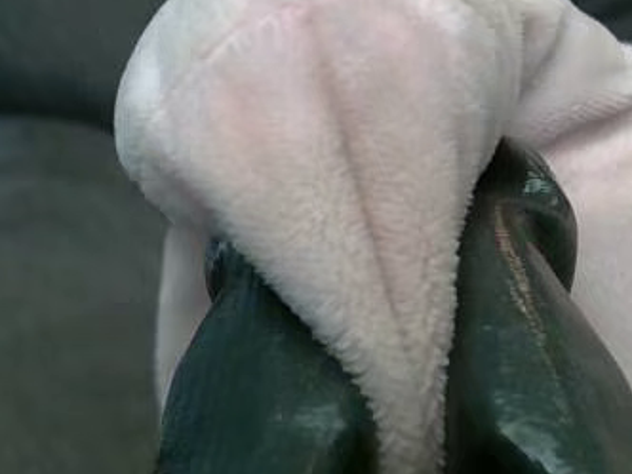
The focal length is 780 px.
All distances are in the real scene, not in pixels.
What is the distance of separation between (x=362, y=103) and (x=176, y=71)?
17 mm

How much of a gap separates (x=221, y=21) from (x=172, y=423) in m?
0.034

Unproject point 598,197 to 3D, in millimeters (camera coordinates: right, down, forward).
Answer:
(40, -6, 108)

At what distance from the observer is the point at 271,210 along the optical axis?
60mm

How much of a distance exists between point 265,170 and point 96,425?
0.423 m

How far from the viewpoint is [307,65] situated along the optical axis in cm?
6.3

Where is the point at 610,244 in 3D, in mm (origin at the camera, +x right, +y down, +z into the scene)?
(40, 1, 106)

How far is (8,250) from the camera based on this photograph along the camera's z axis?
0.560 meters

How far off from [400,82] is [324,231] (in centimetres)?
1.5

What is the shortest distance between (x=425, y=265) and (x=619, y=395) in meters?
0.017

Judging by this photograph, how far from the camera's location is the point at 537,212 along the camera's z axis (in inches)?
2.82

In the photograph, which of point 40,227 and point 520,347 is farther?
point 40,227

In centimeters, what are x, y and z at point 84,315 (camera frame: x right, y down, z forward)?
(-15.4, 5.0, 52.1)

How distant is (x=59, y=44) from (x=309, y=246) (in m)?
0.720

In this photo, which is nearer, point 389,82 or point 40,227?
point 389,82

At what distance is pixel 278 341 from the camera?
59 mm

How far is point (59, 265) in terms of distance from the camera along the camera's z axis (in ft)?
1.820

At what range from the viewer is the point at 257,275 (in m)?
0.064

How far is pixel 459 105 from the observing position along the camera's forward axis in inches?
2.58

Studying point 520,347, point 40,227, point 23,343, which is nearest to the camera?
point 520,347

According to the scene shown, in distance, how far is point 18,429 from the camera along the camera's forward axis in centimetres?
43.4

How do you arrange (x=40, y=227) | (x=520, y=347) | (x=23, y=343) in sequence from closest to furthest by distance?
(x=520, y=347) < (x=23, y=343) < (x=40, y=227)

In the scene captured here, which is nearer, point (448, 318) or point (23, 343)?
point (448, 318)
